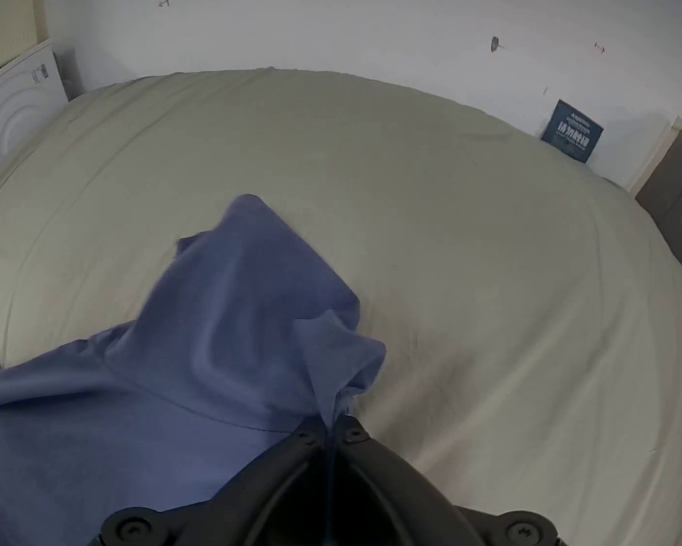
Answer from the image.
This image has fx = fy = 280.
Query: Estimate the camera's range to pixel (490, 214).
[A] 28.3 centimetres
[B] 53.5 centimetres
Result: A
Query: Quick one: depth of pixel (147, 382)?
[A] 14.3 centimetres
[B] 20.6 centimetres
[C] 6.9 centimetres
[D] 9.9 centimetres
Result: A
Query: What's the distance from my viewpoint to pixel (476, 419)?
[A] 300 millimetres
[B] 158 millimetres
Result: B
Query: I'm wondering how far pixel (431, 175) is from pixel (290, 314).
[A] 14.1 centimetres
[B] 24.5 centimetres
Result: B
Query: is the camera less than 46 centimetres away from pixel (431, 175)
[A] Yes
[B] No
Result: A
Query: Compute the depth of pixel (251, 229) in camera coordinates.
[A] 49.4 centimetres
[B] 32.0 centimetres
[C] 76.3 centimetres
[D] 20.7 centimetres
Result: D
